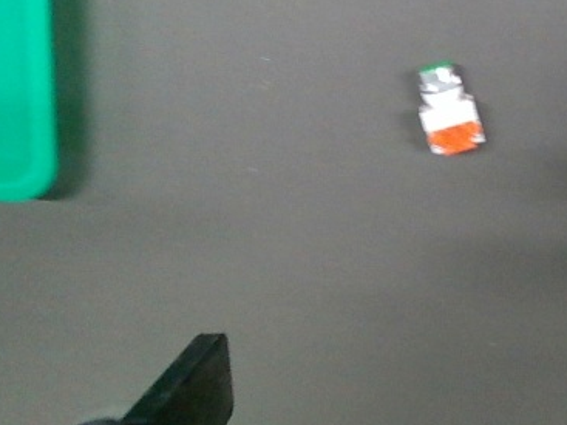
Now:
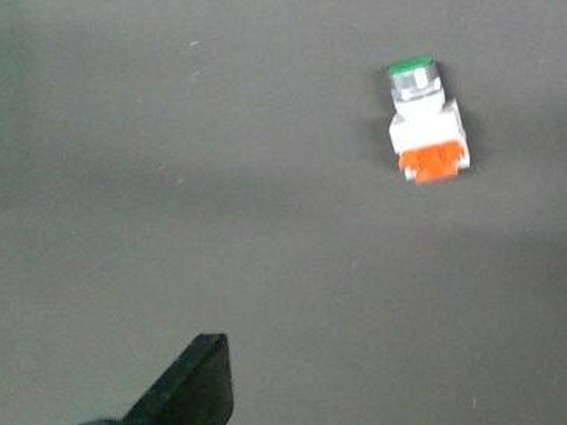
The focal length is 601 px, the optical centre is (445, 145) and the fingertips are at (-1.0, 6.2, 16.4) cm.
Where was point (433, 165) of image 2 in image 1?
[456, 141]
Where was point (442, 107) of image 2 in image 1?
[460, 96]
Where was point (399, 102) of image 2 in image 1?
[426, 94]
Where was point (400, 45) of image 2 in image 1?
[426, 52]
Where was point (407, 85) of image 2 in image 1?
[432, 81]
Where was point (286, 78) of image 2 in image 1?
[338, 81]
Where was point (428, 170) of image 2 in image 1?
[452, 146]
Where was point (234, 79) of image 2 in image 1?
[296, 85]
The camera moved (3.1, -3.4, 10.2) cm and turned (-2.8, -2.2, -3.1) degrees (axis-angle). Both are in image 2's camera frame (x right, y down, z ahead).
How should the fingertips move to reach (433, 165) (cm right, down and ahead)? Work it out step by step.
Same point in image 1: (456, 141)
Lens distortion: small
Corrected for the turn = (456, 141) rotated by (2.8, 2.2, 3.1) degrees = (480, 113)
Parallax in y = 113 - 165 = -52 px
Pixels from centre = 113 - 145 = -32 px
Depth = (focal length × move down - pixels from centre × move ahead) / parallax = (601 × (-3.4) - (-32) × 10.2) / (-52) = (-2043.4 - (-326.4)) / (-52) = -1717 / (-52) = 33.0 cm
Right of the camera = (x - centre x) × depth / focal length = (433 - 445) × 33.0 / 601 = -0.7 cm
Down from the camera = (y - centre y) × depth / focal length = (165 - 145) × 33.0 / 601 = 1.1 cm
From the fingertips = (right, down, depth) - fingertips = (-0.7, 1.1, 33.0) - (-1.0, 6.2, 16.4) = (0.3, -5.1, 16.6) cm
Is that point where the fingertips would close? no
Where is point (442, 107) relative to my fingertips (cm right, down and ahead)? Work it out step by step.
Same point in image 1: (460, 96)
Lens distortion: small
Corrected for the turn = (460, 96) rotated by (2.8, 2.2, 3.1) degrees = (487, 68)
Parallax in x = 487 - 442 = 45 px
Pixels from centre = 487 - 445 = 42 px
Depth = (focal length × move right - pixels from centre × move ahead) / parallax = (601 × 3.1 - 42 × 10.2) / 45 = (1863.1 - 428.4) / 45 = 1434.7 / 45 = 31.9 cm
Right of the camera = (x - centre x) × depth / focal length = (442 - 445) × 31.9 / 601 = -0.2 cm
Down from the camera = (y - centre y) × depth / focal length = (107 - 145) × 31.9 / 601 = -2.0 cm
From the fingertips = (right, down, depth) - fingertips = (-0.2, -2.0, 31.9) - (-1.0, 6.2, 16.4) = (0.8, -8.2, 15.5) cm
Is that point where the fingertips would close? no
